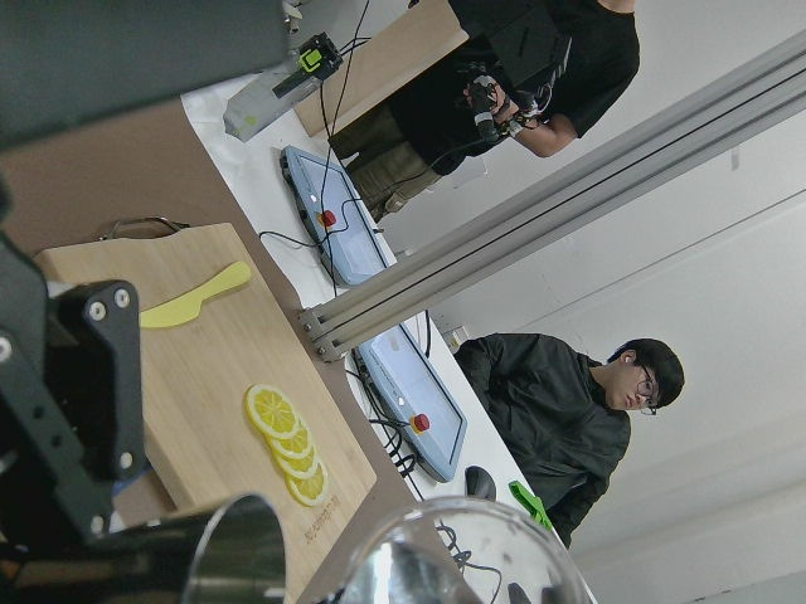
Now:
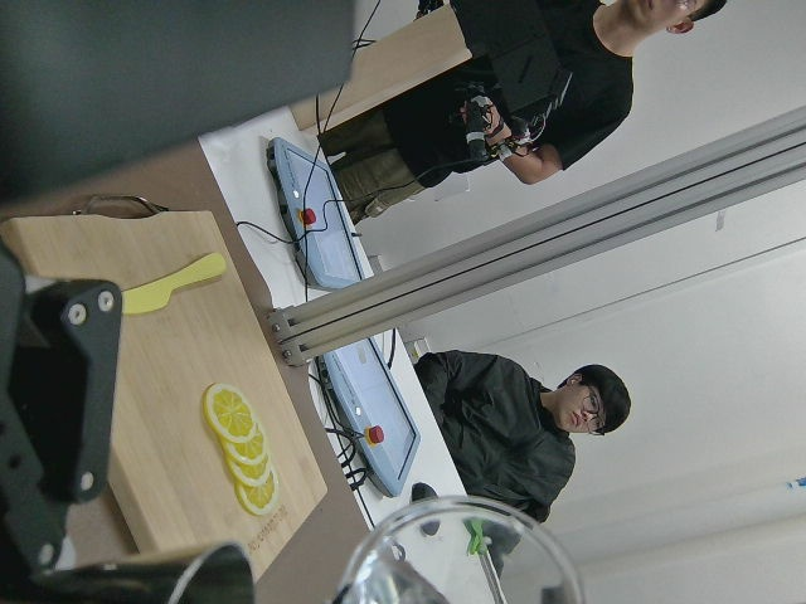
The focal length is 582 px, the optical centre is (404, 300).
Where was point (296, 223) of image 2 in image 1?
[317, 226]
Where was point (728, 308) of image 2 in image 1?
[770, 255]
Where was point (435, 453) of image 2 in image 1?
[484, 436]
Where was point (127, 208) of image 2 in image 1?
[150, 229]
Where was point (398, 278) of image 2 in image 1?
[417, 263]
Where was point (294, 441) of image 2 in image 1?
[338, 433]
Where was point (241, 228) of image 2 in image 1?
[263, 238]
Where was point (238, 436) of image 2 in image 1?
[282, 432]
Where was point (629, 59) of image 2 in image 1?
[630, 15]
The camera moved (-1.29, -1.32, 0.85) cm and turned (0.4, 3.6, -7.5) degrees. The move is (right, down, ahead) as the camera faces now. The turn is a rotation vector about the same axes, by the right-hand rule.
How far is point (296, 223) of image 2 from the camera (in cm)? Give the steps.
In image 1: (317, 226)
Lens distortion: small
Corrected for the turn = (317, 226) rotated by (-0.4, -3.6, 7.5) degrees = (290, 216)
Shift in y = 216 − 223 = -7 px, too small to triangulate
Depth ≈ 102.6 cm
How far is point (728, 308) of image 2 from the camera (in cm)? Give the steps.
In image 1: (770, 255)
Lens distortion: small
Corrected for the turn = (770, 255) rotated by (-0.4, -3.6, 7.5) degrees = (723, 305)
Shift in x = 723 − 728 = -5 px, too small to triangulate
Depth ≈ 237.2 cm
